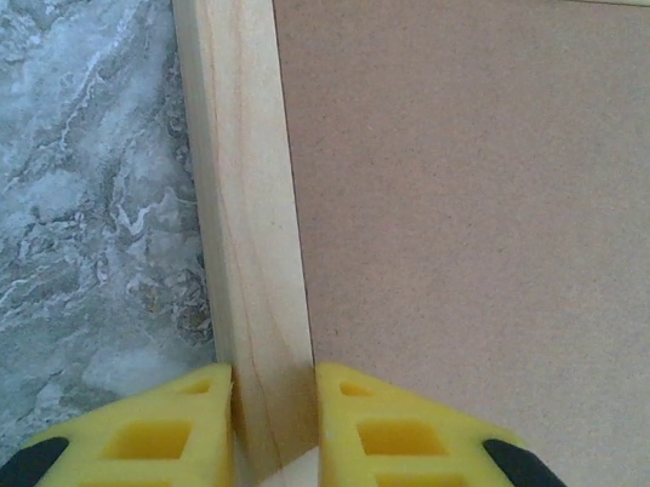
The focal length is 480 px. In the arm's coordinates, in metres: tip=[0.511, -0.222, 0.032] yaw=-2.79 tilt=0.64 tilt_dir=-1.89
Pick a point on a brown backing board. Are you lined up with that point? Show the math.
Brown backing board: at (471, 127)
Going straight down, the gripper lands at: (274, 392)
Offset right in the picture ≈ 0.054 m
Offset up in the picture ≈ 0.058 m
Picture right, in the arm's axes = (cos(yaw), sin(yaw)) = (cos(-2.79), sin(-2.79)) = (-0.939, -0.344)
Picture up, in the arm's axes = (-sin(yaw), cos(yaw)) = (0.344, -0.939)
Move = offset right × picture right + offset up × picture up = 0.054 × (-0.939, -0.344) + 0.058 × (0.344, -0.939) = (-0.031, -0.073) m
New position = tip + move = (0.511, -0.222) + (-0.031, -0.073) = (0.480, -0.295) m
Distance to move = √((-0.031)² + (-0.073)²) = 0.079 m
Lined up (within 0.02 m)? 0.079 ≥ 0.02, so no
